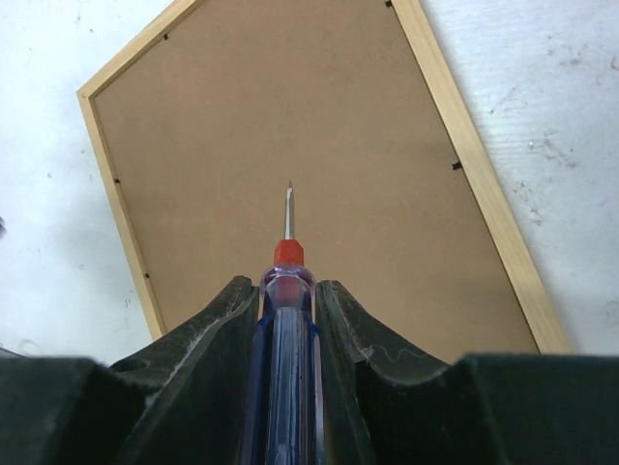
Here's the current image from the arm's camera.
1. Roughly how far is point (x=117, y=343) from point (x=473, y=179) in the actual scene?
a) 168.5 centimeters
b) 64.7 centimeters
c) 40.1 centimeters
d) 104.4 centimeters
c
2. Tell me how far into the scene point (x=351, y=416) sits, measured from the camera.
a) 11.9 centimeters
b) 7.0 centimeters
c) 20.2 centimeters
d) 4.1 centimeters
b
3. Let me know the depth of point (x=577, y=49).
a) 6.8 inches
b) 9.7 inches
b
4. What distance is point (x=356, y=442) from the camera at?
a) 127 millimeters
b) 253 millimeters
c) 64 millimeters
c
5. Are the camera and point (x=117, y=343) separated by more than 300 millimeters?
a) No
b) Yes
b
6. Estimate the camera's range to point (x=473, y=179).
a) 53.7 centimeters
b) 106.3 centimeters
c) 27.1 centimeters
c
